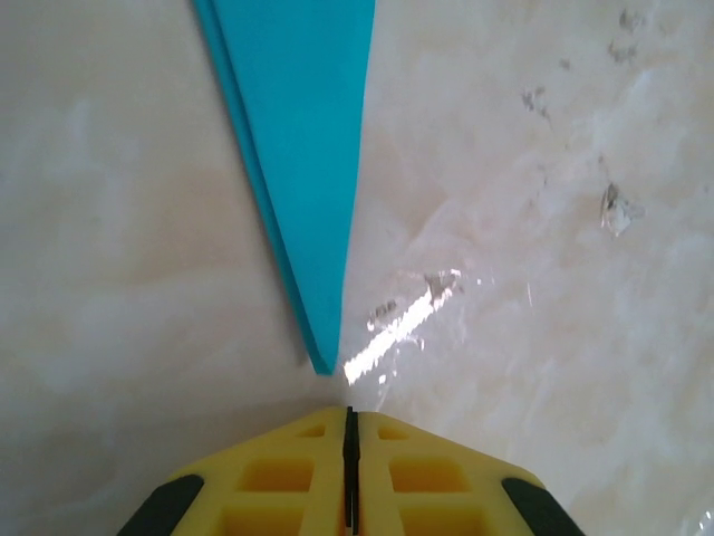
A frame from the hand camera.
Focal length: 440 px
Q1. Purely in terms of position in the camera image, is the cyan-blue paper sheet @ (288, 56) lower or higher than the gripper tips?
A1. higher

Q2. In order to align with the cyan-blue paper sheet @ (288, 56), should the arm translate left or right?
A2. left

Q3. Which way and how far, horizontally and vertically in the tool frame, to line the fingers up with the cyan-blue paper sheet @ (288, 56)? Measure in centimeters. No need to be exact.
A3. left 1 and up 7

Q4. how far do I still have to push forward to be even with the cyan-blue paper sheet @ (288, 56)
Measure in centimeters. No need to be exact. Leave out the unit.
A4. 3

